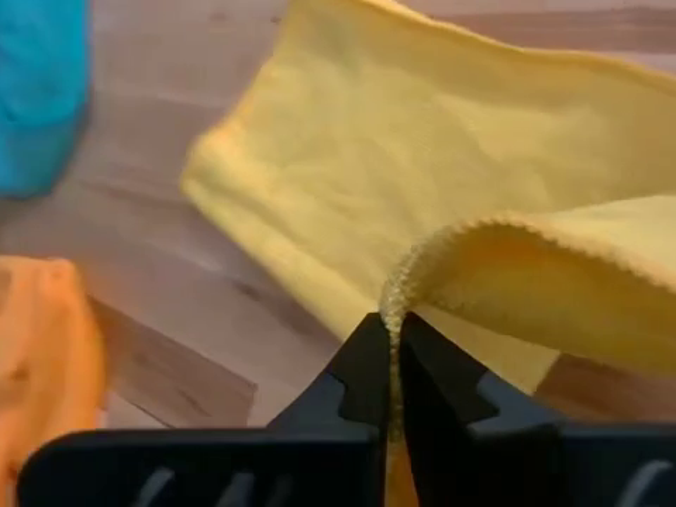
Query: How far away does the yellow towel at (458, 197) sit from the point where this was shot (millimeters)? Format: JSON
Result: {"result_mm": 189}
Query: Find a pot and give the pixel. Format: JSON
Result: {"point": null}
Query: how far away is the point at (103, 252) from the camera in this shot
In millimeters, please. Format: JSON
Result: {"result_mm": 301}
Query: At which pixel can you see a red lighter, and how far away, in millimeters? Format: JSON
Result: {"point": null, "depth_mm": null}
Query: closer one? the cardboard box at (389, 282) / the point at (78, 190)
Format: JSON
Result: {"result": null}
